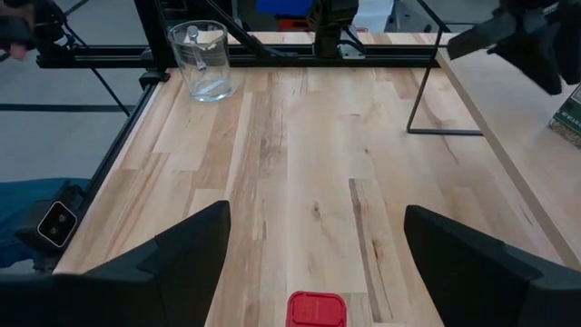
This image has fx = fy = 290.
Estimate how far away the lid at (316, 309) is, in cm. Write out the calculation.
Actual size ≈ 4.7 cm
Edge pixels: (287, 309), (345, 309)
Size in the image = 345 - 287 = 58 px
Depth = focal length × actual size / size in the image = 290 × 4.7 / 58 = 23.5 cm
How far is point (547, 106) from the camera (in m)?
0.319
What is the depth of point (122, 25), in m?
2.674
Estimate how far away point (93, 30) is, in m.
2.610
